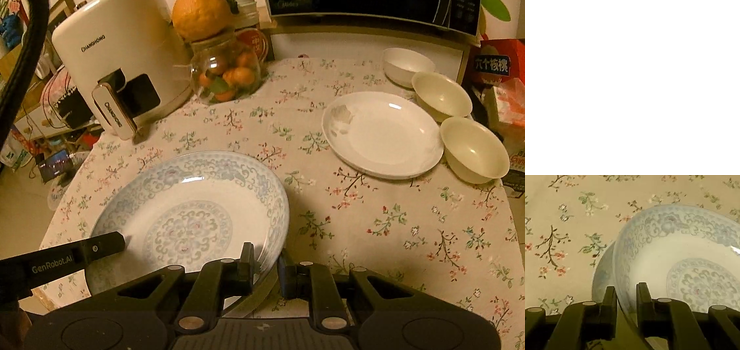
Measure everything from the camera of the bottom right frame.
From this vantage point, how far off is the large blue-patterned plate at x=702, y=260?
About 21.4 centimetres.

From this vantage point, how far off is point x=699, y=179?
About 37.7 centimetres.

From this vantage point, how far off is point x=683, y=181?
About 36.1 centimetres.

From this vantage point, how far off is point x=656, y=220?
About 21.0 centimetres.

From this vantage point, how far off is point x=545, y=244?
About 25.0 centimetres.

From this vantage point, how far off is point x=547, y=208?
About 27.2 centimetres.

